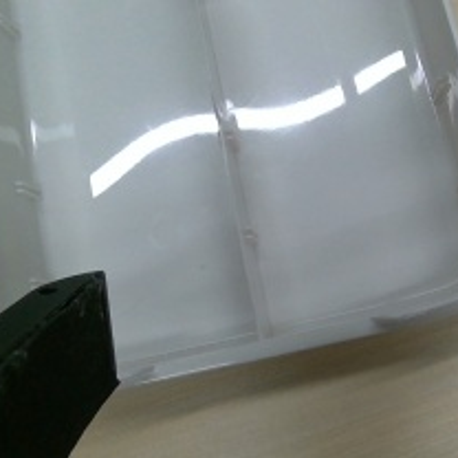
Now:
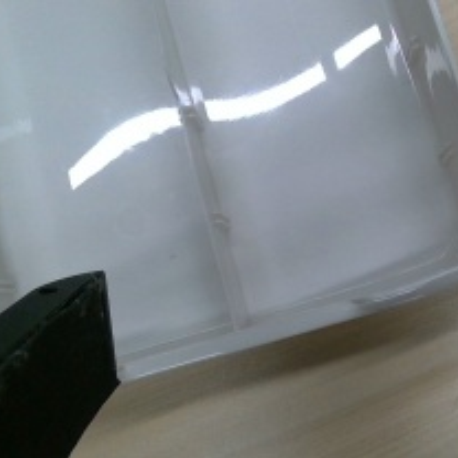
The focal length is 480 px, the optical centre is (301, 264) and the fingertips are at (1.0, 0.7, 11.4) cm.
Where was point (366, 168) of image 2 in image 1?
[387, 191]
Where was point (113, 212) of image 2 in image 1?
[145, 218]
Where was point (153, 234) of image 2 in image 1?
[183, 242]
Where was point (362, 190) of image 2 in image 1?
[383, 213]
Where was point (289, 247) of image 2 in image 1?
[313, 264]
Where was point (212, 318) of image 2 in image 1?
[238, 327]
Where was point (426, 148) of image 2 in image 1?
[445, 179]
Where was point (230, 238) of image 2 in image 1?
[258, 253]
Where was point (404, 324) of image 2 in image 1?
[417, 344]
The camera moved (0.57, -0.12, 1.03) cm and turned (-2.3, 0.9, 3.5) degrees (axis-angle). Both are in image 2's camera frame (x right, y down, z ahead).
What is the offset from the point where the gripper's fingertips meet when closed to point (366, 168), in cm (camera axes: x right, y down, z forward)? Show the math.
Match in image 1: (387, 191)
Lens distortion: small
Without the rotation = (387, 191) rotated by (2.3, -0.9, -3.5) degrees = (375, 166)
Shift in x = 375 - 366 = 9 px, too small to triangulate
Estimated depth: about 17.1 cm
Right of the camera = (x - centre x) * depth / focal length = (366 - 301) * 17.1 / 480 = 2.3 cm
Down from the camera = (y - centre y) * depth / focal length = (168 - 264) * 17.1 / 480 = -3.4 cm
From the fingertips = (right, down, depth) - fingertips = (2.3, -3.4, 17.1) - (1.0, 0.7, 11.4) = (1.3, -4.1, 5.7) cm
Is that point where the fingertips would close? no
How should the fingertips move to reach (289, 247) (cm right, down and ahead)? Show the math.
Match in image 1: (313, 264)
Lens distortion: small
Without the rotation = (313, 264) rotated by (2.3, -0.9, -3.5) degrees = (305, 244)
Shift in x = 305 - 289 = 16 px
Pixels from centre = 305 - 301 = 4 px
Depth = (focal length * move right - pixels from centre * move ahead) / shift = (480 * 0.57 - 4 * 1.03) / 16 = (273.6 - 4.12) / 16 = 269.48 / 16 = 16.8 cm
Right of the camera = (x - centre x) * depth / focal length = (289 - 301) * 16.8 / 480 = -0.4 cm
Down from the camera = (y - centre y) * depth / focal length = (247 - 264) * 16.8 / 480 = -0.6 cm
From the fingertips = (right, down, depth) - fingertips = (-0.4, -0.6, 16.8) - (1.0, 0.7, 11.4) = (-1.4, -1.3, 5.4) cm
Is that point where the fingertips would close? no
